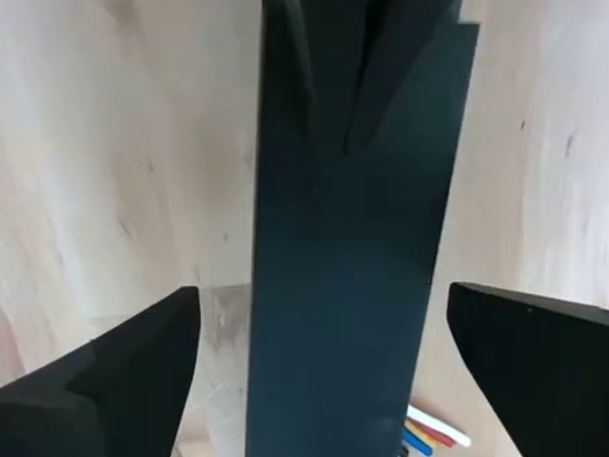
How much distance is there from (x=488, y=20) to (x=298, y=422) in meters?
0.141

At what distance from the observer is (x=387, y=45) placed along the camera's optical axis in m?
0.078

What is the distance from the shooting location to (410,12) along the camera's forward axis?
7.4 cm

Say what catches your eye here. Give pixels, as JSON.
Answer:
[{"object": "black cable tray", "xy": [353, 224]}]

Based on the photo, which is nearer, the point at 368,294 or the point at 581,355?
the point at 581,355

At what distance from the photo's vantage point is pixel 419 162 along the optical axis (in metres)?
0.102

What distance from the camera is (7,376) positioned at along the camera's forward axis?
180 mm

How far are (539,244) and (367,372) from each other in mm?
100

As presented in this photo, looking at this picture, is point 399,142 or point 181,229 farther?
point 181,229

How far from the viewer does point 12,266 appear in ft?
0.536

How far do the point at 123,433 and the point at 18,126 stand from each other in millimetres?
131

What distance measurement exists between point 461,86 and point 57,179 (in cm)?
13.7

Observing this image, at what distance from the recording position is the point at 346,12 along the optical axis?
7.2cm

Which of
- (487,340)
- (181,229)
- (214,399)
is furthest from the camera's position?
(214,399)

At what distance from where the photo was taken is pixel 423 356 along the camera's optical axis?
0.192 m

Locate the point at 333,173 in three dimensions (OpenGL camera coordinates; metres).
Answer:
(0.006, 0.013, -0.100)

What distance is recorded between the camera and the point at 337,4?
0.231 feet

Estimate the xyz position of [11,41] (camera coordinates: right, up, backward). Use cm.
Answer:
(-9.6, 6.2, -13.7)
